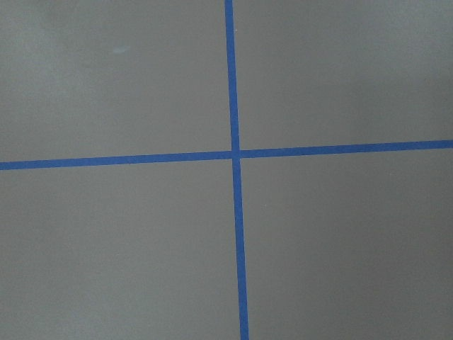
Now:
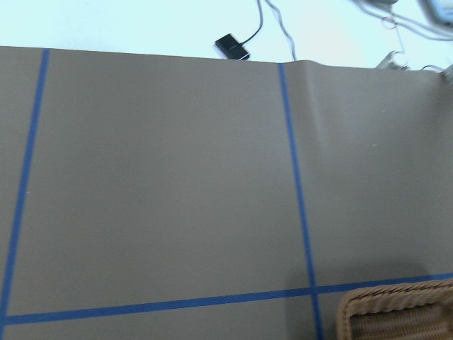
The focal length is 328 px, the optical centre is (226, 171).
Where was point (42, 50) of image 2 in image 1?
out of view
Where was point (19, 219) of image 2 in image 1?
[233, 58]
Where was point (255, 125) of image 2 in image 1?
out of view
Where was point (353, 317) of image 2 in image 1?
out of view
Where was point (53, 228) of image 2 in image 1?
[268, 66]
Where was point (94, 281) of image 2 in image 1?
[316, 119]
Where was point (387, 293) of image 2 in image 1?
out of view
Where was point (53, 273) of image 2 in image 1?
[275, 111]
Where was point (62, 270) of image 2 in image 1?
[283, 108]
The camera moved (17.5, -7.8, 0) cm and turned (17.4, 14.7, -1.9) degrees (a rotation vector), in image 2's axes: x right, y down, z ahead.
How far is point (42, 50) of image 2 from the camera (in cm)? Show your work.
Match in image 1: out of view, so can't triangulate
Depth by eye: about 53.3 cm
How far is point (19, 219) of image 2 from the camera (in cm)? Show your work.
Match in image 1: (233, 58)
Lens distortion: small
Without the rotation = (233, 58) rotated by (-17.4, -14.7, 1.9) degrees = (151, 160)
Disparity in x = 151 - 19 = 132 px
Pixels from centre = 151 - 226 = -75 px
Depth = (focal length * move right - pixels from centre * move ahead) / disparity = (328 * 17.5 - (-75) * 0) / 132 = (5740 - 0) / 132 = 5740 / 132 = 43.5 cm
